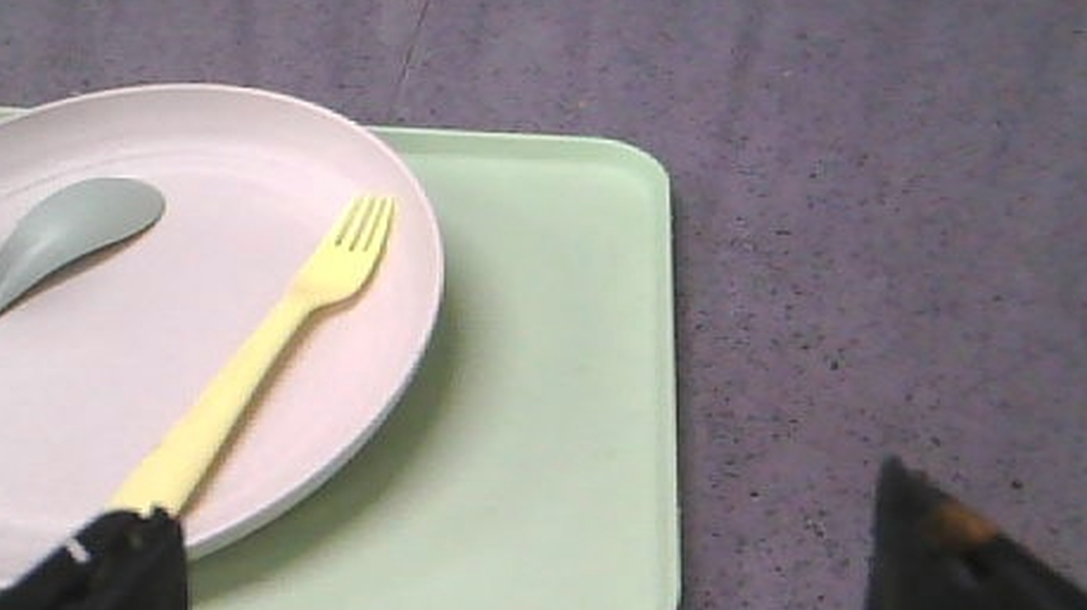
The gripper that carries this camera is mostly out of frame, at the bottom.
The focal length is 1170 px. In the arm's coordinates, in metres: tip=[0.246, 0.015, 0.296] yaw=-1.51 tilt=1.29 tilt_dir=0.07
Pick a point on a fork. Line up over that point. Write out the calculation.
Fork: pixel (331, 278)
Spot straight below the gripper: below the image
Error right in the image ~ -0.072 m
Error up in the image ~ 0.274 m
Image right, in the arm's axes = (cos(yaw), sin(yaw)) = (cos(-1.51), sin(-1.51)) = (0.061, -0.998)
Image up, in the arm's axes = (-sin(yaw), cos(yaw)) = (0.998, 0.061)
Move = error right * image right + error up * image up = -0.072 * (0.061, -0.998) + 0.274 * (0.998, 0.061) = (0.269, 0.089) m
Goal = tip + move = (0.246, 0.015) + (0.269, 0.089) = (0.515, 0.104) m
Length of the move = sqrt(0.269**2 + 0.089**2) = 0.283 m
Lined up before the move (within 0.02 m)? 0.283 >= 0.02, so no
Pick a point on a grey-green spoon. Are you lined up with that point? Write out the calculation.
Grey-green spoon: pixel (89, 214)
Spot straight below the gripper: below the image
Error right in the image ~ -0.168 m
Error up in the image ~ 0.302 m
Image right, in the arm's axes = (cos(yaw), sin(yaw)) = (cos(-1.51), sin(-1.51)) = (0.061, -0.998)
Image up, in the arm's axes = (-sin(yaw), cos(yaw)) = (0.998, 0.061)
Move = error right * image right + error up * image up = -0.168 * (0.061, -0.998) + 0.302 * (0.998, 0.061) = (0.291, 0.186) m
Goal = tip + move = (0.246, 0.015) + (0.291, 0.186) = (0.537, 0.201) m
Length of the move = sqrt(0.291**2 + 0.186**2) = 0.345 m
Lined up (within 0.02 m)? 0.345 >= 0.02, so no
